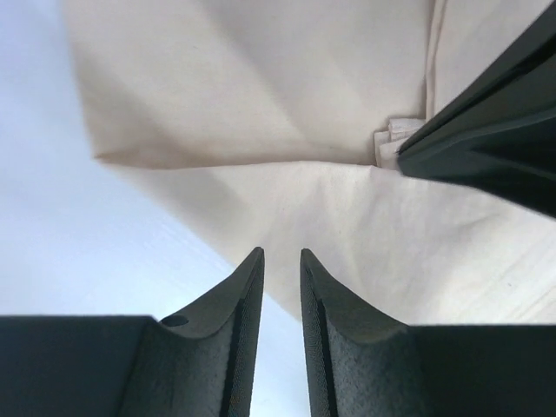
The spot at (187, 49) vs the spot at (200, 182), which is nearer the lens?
spot at (187, 49)
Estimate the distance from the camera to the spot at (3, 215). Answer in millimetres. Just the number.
208
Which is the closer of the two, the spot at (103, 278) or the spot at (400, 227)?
spot at (400, 227)
